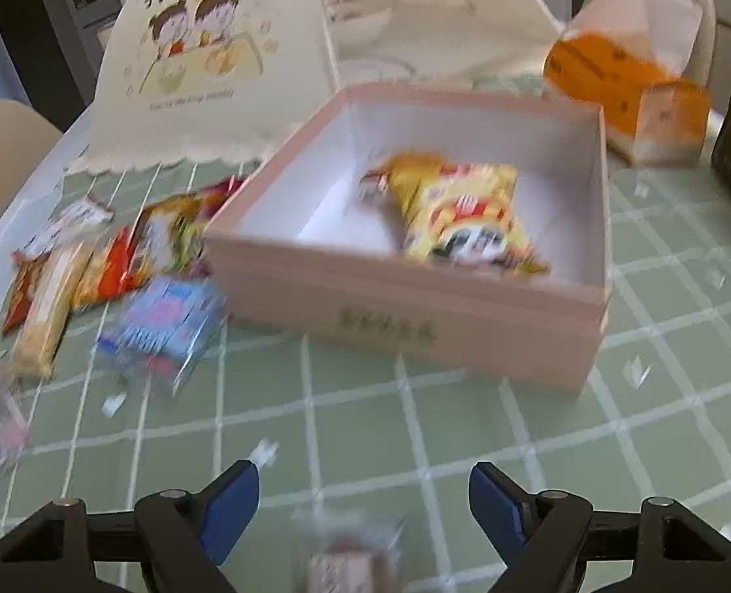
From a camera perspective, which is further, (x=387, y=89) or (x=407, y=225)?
(x=387, y=89)

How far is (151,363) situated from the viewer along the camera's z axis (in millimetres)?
268

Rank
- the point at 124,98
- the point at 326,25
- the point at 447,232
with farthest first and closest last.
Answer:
1. the point at 124,98
2. the point at 326,25
3. the point at 447,232

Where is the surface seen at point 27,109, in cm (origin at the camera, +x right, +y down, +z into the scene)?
(-84.3, -50.3, 95.0)

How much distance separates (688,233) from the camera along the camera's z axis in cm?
28.9

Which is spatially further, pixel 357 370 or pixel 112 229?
pixel 112 229

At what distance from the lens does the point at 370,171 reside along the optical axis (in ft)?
1.137

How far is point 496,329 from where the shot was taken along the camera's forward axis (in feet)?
0.687

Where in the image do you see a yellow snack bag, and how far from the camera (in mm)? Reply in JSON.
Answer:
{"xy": [459, 214], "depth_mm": 279}

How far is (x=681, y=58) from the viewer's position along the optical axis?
0.996 ft

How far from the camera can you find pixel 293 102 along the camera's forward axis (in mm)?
421

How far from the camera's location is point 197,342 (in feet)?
0.886

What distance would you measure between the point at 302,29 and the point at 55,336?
33.5 centimetres

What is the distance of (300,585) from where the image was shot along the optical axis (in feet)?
0.567

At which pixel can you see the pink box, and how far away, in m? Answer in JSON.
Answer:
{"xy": [422, 306], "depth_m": 0.213}

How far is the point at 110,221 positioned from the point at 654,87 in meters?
0.482

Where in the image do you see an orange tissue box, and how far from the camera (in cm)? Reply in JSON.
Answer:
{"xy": [627, 81], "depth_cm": 33.0}

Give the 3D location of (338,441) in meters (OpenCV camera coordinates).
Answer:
(-0.013, 0.068, 0.220)

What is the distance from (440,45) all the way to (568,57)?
0.883ft

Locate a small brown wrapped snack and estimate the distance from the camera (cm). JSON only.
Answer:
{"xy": [346, 565], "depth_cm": 16.8}

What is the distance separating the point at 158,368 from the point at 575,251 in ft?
0.865
